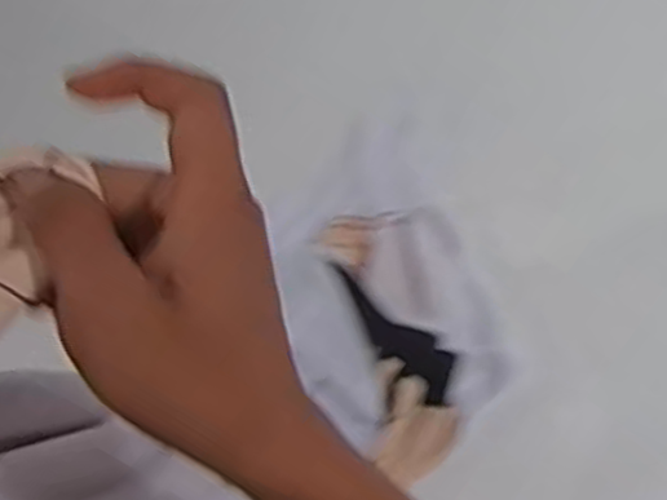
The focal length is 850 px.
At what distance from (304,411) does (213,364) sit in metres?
0.037

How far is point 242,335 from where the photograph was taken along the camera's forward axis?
300 mm

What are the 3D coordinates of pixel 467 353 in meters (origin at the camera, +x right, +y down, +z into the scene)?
(0.111, 0.083, 0.682)

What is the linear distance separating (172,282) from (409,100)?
573 millimetres

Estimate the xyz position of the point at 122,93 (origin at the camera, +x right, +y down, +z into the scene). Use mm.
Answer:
(-67, -53, 311)

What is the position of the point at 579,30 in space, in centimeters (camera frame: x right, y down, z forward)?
(24.7, -22.1, 81.8)

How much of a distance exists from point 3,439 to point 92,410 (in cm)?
8.0

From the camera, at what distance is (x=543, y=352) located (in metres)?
0.695

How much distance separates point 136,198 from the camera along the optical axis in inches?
12.36

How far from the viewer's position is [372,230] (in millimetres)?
745

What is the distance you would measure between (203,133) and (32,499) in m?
0.264

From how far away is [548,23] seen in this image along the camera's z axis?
0.824 meters

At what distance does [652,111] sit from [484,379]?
0.316 metres

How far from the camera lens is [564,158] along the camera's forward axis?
77.7 centimetres

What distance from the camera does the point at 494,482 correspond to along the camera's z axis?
65.9 centimetres

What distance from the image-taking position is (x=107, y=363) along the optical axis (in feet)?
0.969

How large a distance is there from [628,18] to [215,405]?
2.230ft

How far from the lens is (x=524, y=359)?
27.43 inches
